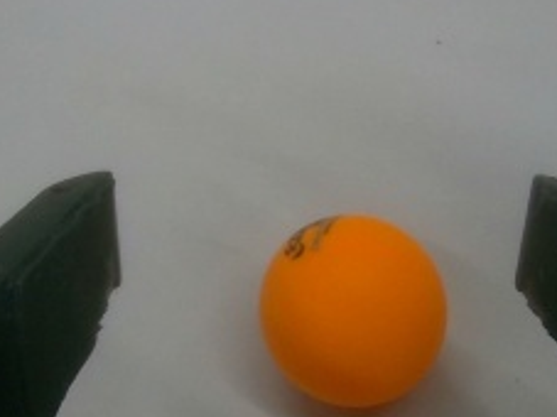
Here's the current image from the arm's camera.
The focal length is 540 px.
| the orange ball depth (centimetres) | 10.6 |
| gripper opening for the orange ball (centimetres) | 3.8 |
